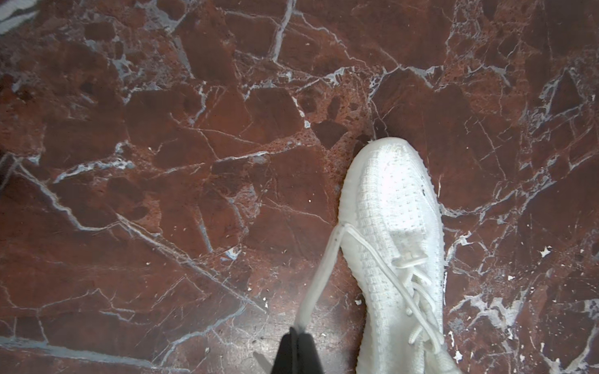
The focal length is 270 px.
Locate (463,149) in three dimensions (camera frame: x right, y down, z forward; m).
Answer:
(0.161, -0.034, 0.270)

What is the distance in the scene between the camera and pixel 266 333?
235 millimetres

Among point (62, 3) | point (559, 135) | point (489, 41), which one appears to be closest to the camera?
point (62, 3)

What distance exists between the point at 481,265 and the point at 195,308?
28.0cm

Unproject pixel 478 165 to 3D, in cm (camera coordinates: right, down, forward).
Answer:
(17.9, -1.9, 27.4)

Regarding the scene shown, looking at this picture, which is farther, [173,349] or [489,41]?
[489,41]

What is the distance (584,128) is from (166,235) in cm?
43.6

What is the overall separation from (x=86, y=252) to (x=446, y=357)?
276 millimetres

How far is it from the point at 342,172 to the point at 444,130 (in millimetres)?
111

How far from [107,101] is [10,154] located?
74mm

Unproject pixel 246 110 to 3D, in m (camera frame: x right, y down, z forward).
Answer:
(-0.043, -0.058, 0.226)

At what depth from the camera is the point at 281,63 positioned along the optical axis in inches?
9.09

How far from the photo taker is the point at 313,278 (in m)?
0.241

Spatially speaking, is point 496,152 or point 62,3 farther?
point 496,152

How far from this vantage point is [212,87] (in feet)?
0.723

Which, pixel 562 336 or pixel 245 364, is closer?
pixel 245 364

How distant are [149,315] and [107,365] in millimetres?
48

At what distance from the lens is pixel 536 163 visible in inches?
11.38

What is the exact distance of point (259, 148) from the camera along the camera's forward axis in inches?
9.03

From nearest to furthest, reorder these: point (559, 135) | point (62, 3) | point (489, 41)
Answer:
point (62, 3)
point (489, 41)
point (559, 135)

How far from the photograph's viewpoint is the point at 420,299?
20.5cm

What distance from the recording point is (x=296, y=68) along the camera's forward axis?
234mm

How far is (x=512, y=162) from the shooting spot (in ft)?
0.927
